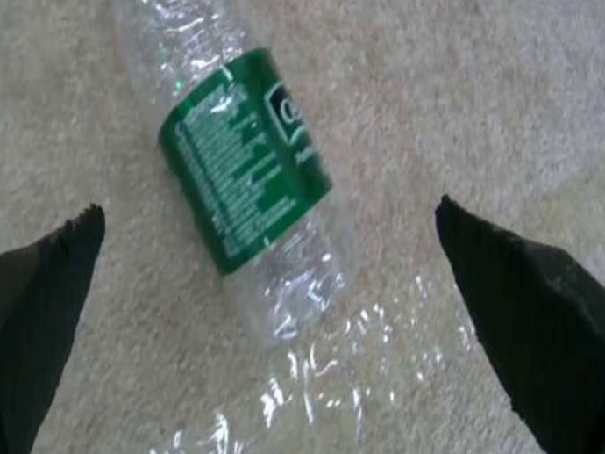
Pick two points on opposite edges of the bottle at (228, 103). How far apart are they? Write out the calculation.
Real size ~ 5.6 cm
Edge pixels: (157, 137), (280, 79)
Apparent size = sqrt((280 - 157)**2 + (137 - 79)**2) = 136 px
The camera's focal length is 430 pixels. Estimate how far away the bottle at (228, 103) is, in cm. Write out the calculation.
Depth = focal length * real size / apparent size = 430 * 5.6 / 136 = 17.7 cm
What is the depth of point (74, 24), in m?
0.207
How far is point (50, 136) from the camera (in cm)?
19.5
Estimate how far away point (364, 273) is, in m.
0.238
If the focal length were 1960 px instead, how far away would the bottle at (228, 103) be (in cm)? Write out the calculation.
Depth = focal length * real size / apparent size = 1960 * 5.6 / 136 = 80.7 cm
